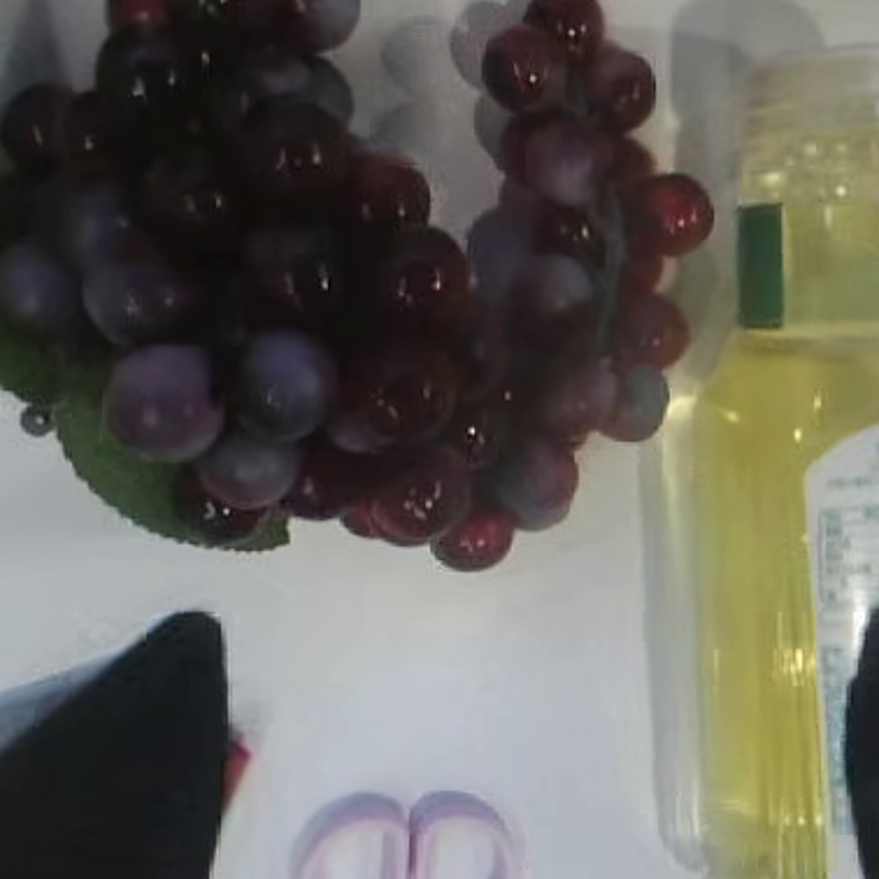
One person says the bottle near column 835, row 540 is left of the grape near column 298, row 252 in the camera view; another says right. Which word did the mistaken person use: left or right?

left

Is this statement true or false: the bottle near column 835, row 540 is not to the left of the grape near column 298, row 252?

true

